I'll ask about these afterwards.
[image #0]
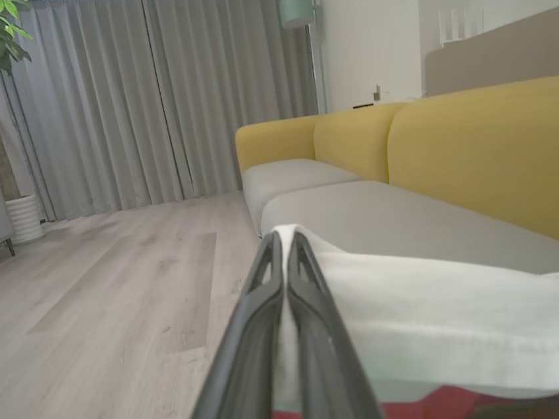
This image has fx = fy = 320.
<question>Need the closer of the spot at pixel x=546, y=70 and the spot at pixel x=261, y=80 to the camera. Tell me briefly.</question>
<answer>Going with the spot at pixel x=546, y=70.</answer>
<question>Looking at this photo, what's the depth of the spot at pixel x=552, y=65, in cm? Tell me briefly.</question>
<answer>Depth: 96.5 cm.</answer>
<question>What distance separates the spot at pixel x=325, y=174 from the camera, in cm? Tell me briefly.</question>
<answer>170.3 cm, roughly.</answer>
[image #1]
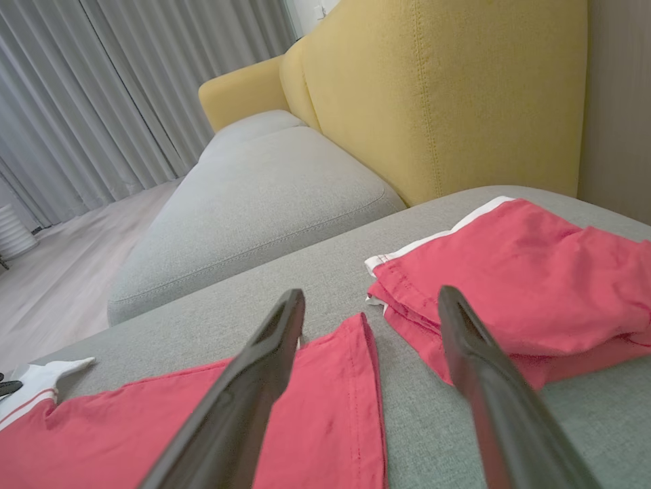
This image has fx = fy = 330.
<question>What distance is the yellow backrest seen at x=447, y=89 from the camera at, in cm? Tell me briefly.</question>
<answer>Approximately 47.1 cm.</answer>
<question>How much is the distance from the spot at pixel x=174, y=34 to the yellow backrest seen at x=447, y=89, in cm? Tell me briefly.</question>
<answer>Roughly 337.8 cm in a straight line.</answer>
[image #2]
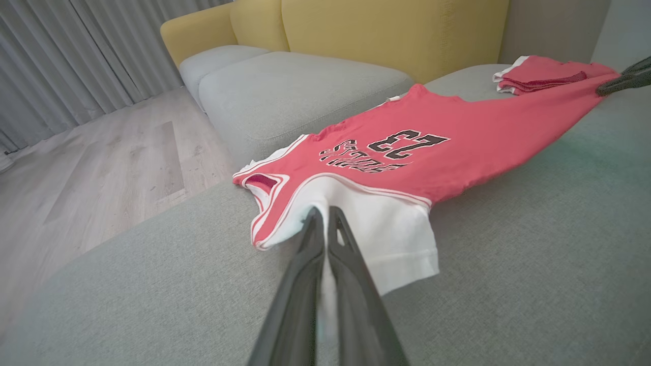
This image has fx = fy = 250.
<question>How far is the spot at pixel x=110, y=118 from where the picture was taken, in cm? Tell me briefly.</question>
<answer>Approximately 258.2 cm.</answer>
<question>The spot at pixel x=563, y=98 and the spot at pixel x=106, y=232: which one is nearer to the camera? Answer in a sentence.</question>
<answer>The spot at pixel x=563, y=98 is closer to the camera.</answer>
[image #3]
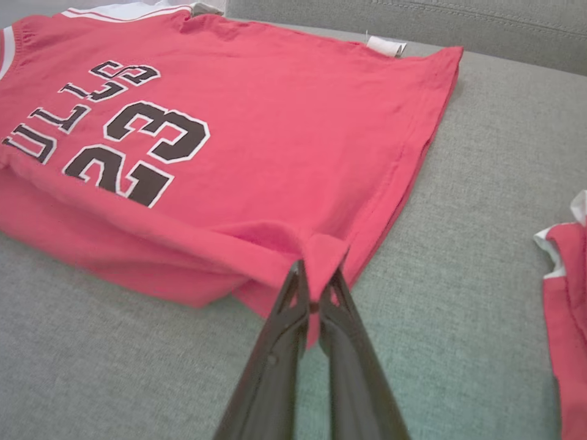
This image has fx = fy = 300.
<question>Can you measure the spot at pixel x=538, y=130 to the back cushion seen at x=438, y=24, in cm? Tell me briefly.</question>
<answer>approx 23.6 cm</answer>
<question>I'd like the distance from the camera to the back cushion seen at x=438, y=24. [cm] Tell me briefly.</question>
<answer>36.7 cm, roughly.</answer>
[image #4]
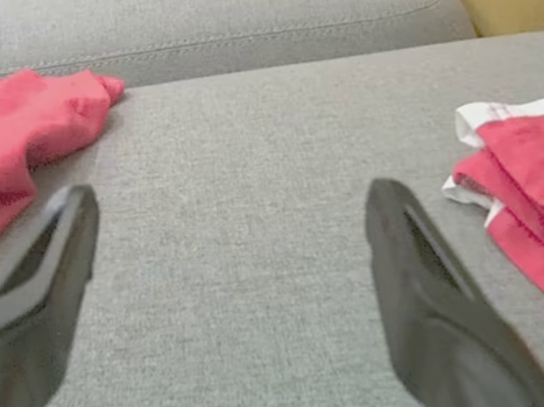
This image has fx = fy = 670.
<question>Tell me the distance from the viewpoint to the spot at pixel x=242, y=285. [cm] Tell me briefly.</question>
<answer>Maybe 23.0 cm.</answer>
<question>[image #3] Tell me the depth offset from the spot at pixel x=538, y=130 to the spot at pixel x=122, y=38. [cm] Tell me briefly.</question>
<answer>Around 9.5 cm deeper.</answer>
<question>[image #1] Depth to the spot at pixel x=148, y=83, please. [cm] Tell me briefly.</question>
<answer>Roughly 320.4 cm.</answer>
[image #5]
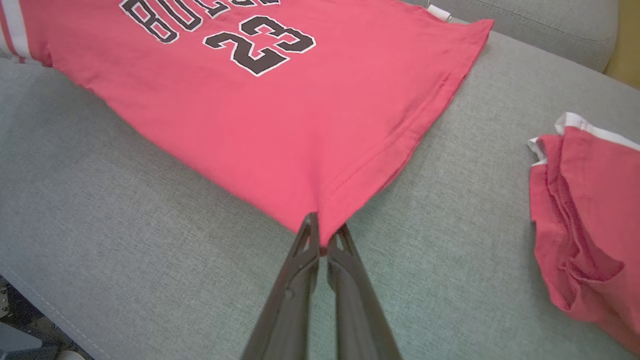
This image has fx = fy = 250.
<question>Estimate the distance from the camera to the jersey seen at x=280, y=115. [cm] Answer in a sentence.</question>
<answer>The jersey seen at x=280, y=115 sits about 18.4 cm away.</answer>
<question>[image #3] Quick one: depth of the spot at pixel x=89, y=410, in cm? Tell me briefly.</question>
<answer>Somewhere near 14.9 cm.</answer>
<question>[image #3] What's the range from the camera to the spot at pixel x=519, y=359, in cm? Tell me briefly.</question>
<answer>Around 13.5 cm.</answer>
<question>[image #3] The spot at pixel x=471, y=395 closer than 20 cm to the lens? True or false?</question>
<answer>True</answer>
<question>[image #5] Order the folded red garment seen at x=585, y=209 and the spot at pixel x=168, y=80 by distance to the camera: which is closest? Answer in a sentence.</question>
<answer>The folded red garment seen at x=585, y=209 is nearer the lens.</answer>
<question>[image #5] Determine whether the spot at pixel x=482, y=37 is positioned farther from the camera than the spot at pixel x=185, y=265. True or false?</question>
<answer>True</answer>
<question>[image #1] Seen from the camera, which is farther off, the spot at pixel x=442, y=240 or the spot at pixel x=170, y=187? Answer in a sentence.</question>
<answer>The spot at pixel x=170, y=187 is the more distant one.</answer>
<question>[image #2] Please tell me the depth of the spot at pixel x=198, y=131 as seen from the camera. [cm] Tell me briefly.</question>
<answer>Depth: 168.9 cm.</answer>
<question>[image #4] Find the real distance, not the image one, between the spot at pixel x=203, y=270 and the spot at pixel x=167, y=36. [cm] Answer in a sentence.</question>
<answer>It's about 35.5 cm.</answer>
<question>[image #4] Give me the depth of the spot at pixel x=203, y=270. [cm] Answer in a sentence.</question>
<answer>It's roughly 23.7 cm from the lens.</answer>
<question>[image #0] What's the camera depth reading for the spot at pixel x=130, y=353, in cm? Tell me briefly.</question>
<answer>103.8 cm, roughly.</answer>
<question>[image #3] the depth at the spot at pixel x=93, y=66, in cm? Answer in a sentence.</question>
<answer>The camera is 27.7 cm from the spot at pixel x=93, y=66.</answer>
